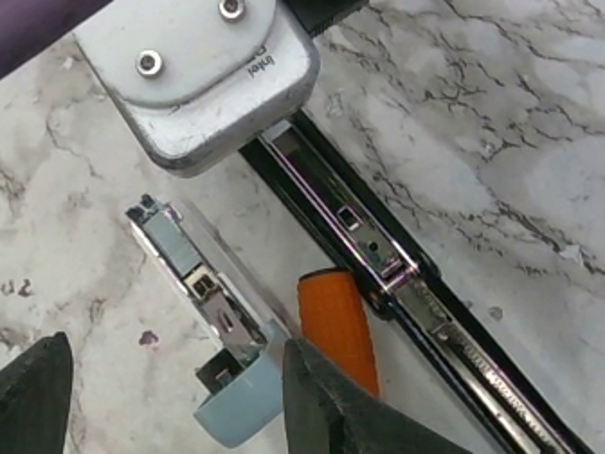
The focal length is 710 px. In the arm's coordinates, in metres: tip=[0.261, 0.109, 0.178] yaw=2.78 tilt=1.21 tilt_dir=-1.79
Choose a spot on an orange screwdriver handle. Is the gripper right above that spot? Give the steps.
Orange screwdriver handle: pixel (339, 334)
Where the gripper would land: (251, 391)
Error right in the image ~ 0.011 m
Error up in the image ~ 0.032 m
Image right, in the arm's axes = (cos(yaw), sin(yaw)) = (cos(2.78), sin(2.78)) = (-0.935, 0.354)
Image up, in the arm's axes = (-sin(yaw), cos(yaw)) = (-0.354, -0.935)
Move = error right * image right + error up * image up = 0.011 * (-0.935, 0.354) + 0.032 * (-0.354, -0.935) = (-0.022, -0.026) m
Target = tip + move = (0.261, 0.109) + (-0.022, -0.026) = (0.239, 0.083) m
Distance to move = sqrt((-0.022)**2 + (-0.026)**2) = 0.034 m
Lined up (within 0.02 m)? 0.034 >= 0.02, so no
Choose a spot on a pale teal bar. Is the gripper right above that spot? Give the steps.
Pale teal bar: pixel (240, 408)
Where the gripper would land: (251, 391)
Error right in the image ~ -0.004 m
Error up in the image ~ -0.005 m
Image right, in the arm's axes = (cos(yaw), sin(yaw)) = (cos(2.78), sin(2.78)) = (-0.935, 0.354)
Image up, in the arm's axes = (-sin(yaw), cos(yaw)) = (-0.354, -0.935)
Move = error right * image right + error up * image up = -0.004 * (-0.935, 0.354) + (-0.005) * (-0.354, -0.935) = (0.006, 0.003) m
Target = tip + move = (0.261, 0.109) + (0.006, 0.003) = (0.267, 0.112) m
Distance to move = sqrt(0.006**2 + 0.003**2) = 0.007 m
Lined up (within 0.02 m)? 0.007 < 0.02, so yes
